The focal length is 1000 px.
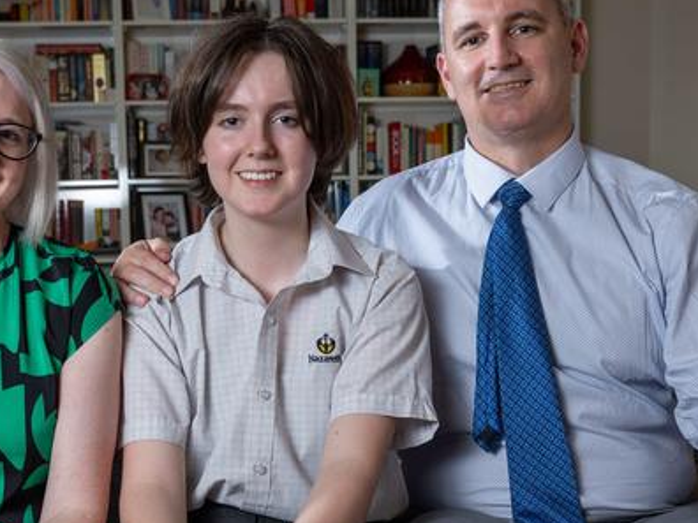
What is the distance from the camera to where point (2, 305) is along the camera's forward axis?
1.42 m

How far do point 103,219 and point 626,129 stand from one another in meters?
2.72

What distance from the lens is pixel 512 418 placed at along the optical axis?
5.17 ft

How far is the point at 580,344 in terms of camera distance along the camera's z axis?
5.40ft

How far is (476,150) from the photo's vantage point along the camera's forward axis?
1.81 meters

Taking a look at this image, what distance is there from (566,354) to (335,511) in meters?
0.54

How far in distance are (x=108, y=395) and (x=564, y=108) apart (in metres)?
0.94

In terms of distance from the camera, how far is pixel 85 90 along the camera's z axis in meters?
4.84

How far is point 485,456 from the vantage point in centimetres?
162

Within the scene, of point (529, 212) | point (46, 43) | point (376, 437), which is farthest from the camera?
point (46, 43)

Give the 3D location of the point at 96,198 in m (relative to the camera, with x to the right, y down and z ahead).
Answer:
(-1.29, -0.32, 5.02)

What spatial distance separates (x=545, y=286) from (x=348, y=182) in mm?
3345

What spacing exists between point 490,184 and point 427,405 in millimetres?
472

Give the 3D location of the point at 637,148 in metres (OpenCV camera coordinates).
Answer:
(1.49, -0.58, 5.27)

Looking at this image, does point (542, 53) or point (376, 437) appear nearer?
point (376, 437)

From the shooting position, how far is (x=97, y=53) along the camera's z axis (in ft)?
15.9

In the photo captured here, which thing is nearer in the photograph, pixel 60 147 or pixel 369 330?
pixel 369 330

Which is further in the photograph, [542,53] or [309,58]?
[542,53]

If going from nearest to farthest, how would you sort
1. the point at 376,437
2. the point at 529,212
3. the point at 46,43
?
the point at 376,437
the point at 529,212
the point at 46,43

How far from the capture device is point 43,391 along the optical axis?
1383mm

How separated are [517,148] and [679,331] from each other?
42 centimetres

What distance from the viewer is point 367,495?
53.3 inches

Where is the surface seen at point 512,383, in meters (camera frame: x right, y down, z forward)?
(0.26, 0.19, 1.59)
